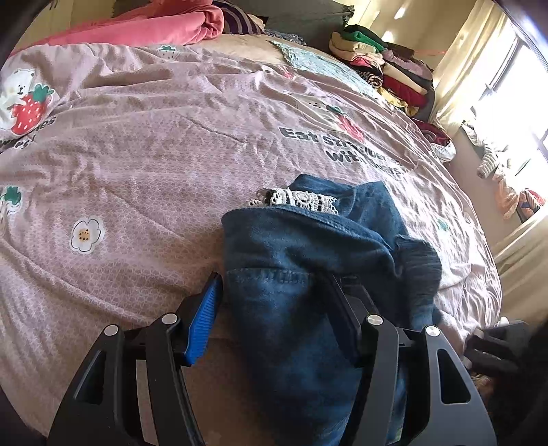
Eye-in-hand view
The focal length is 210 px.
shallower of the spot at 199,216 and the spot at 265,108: the spot at 199,216
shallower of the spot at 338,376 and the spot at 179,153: the spot at 338,376
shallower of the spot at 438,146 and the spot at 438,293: the spot at 438,293
